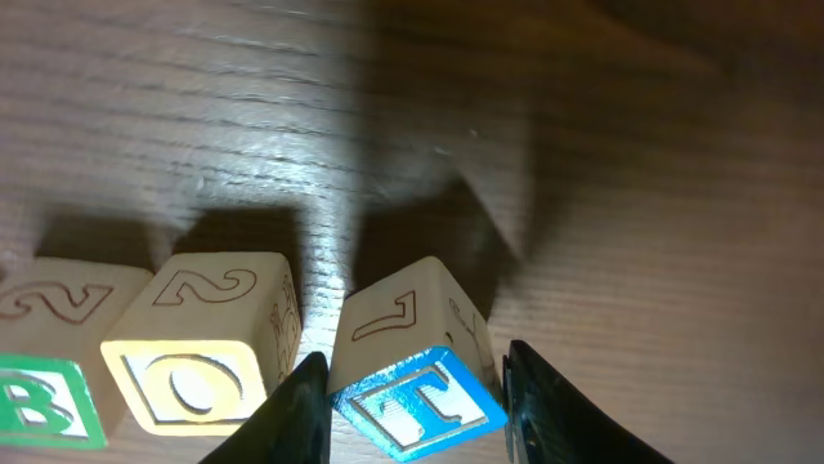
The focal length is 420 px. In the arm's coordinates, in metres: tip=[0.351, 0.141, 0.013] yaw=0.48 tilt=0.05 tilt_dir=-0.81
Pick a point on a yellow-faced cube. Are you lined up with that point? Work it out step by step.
Yellow-faced cube: at (198, 347)
Going straight down, the gripper lands at: (407, 383)
Gap right in the image ≈ -0.041 m
Gap up in the image ≈ 0.017 m
Image right, in the arm's axes = (cos(yaw), sin(yaw)) = (cos(0.48), sin(0.48)) = (0.887, 0.462)
Image up, in the arm's axes = (-sin(yaw), cos(yaw)) = (-0.462, 0.887)
Move = gap right · image right + gap up · image up = -0.041 · (0.887, 0.462) + 0.017 · (-0.462, 0.887) = (-0.044, -0.004) m
New position = tip + move = (0.351, 0.141) + (-0.044, -0.004) = (0.307, 0.137) m
Length of the move = √((-0.044)² + (-0.004)²) = 0.044 m
Lined up (within 0.02 m)? 0.044 ≥ 0.02, so no
